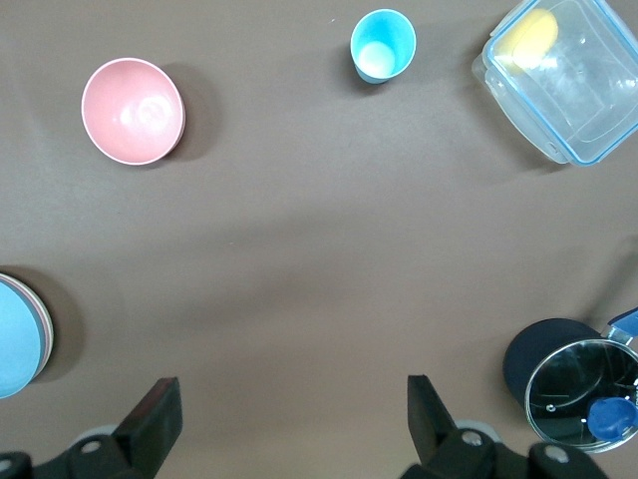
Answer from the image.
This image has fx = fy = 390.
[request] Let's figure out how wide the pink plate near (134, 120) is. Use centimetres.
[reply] 13.4 centimetres
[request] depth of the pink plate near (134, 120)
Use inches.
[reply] 21.5 inches
